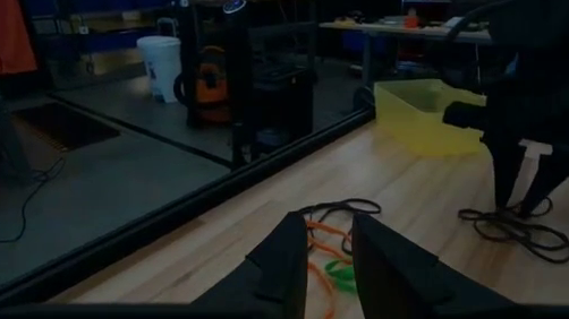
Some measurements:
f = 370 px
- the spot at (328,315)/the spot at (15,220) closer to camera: The spot at (328,315)
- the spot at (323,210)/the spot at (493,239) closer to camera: The spot at (493,239)
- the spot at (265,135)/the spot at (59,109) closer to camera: The spot at (265,135)
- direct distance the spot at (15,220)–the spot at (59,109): 6.9 ft
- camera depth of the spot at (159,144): 9.1 ft
